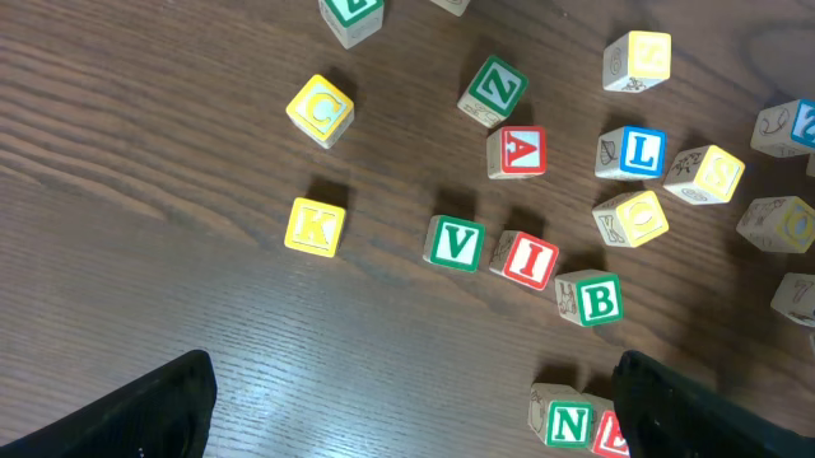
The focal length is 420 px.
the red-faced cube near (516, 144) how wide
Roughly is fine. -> 4 centimetres
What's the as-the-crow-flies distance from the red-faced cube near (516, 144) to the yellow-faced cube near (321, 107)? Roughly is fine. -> 12 centimetres
